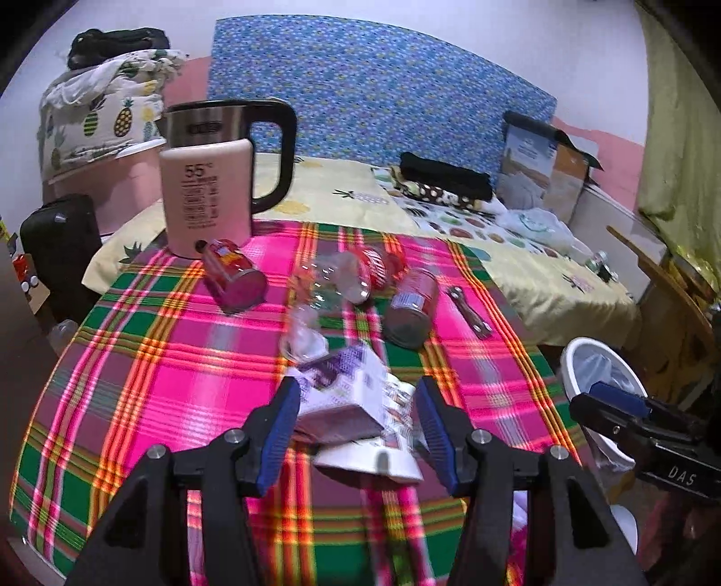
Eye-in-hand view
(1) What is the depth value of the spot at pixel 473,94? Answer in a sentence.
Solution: It's about 103.2 cm away.
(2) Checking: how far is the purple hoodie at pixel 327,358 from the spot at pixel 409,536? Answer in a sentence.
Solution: The camera can't see the purple hoodie from here.
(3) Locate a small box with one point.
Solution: 347,397
